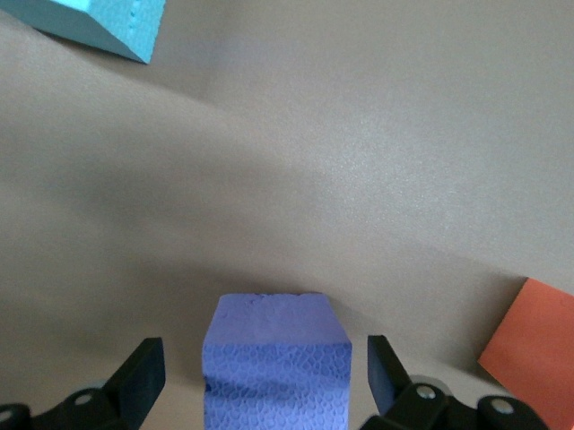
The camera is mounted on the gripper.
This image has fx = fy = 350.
After rotating the picture half a turn, is the orange block at pixel 529,353 on the right or left of the purple block at pixel 275,356?
Left
After flipping this image so top swaps with bottom, is the orange block at pixel 529,353 on the left or right?
Right
